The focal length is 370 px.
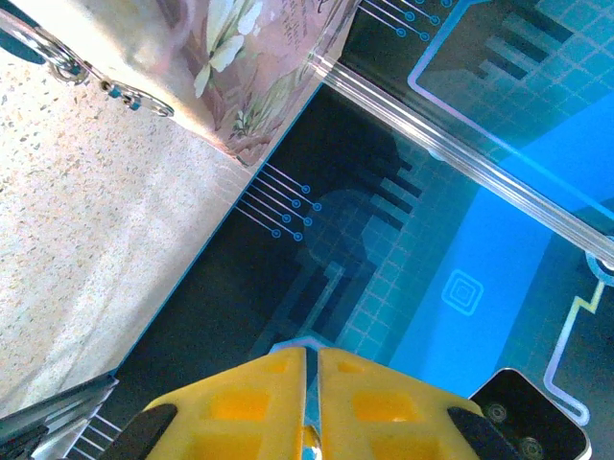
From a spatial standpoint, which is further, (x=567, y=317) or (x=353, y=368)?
(x=567, y=317)

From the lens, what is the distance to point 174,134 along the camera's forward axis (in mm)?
298

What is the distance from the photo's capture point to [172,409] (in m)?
0.061

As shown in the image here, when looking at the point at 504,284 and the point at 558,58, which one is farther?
the point at 504,284

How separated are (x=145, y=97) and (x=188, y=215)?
395 mm

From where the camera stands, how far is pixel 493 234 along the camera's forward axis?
0.807 m

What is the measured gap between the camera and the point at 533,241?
2.674ft

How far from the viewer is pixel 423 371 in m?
0.720

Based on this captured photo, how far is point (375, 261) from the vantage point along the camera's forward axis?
0.758 metres

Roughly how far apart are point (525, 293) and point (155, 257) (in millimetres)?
734

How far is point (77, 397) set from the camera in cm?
48.6

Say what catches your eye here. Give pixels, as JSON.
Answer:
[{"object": "padlock", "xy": [312, 441]}]

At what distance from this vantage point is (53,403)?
414 mm

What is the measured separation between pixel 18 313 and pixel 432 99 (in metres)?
0.746

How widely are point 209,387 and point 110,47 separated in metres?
0.062

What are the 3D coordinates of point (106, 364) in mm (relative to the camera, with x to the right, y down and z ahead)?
(-283, 192, 524)

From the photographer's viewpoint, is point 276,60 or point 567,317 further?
point 567,317

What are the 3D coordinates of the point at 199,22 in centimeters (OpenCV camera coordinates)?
(-2.3, -4.5, 8.1)
